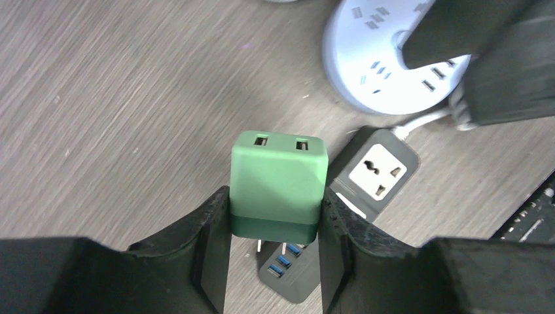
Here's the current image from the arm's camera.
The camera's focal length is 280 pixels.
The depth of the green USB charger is 112 mm.
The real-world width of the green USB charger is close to 39 mm.
